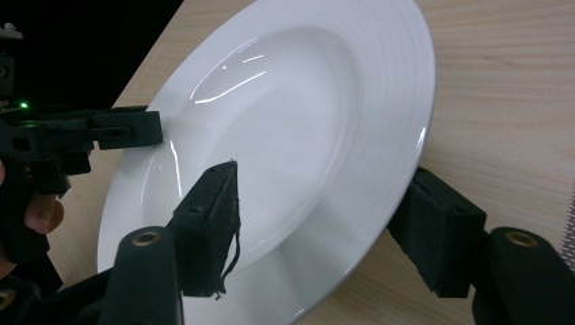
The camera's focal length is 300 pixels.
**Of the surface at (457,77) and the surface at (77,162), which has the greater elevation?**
surface at (77,162)

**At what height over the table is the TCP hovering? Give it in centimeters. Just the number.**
7.6

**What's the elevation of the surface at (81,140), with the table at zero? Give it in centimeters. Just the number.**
10.0

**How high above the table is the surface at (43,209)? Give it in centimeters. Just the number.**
8.5

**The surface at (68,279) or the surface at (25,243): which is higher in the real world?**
surface at (25,243)

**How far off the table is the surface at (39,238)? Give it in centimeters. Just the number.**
7.4

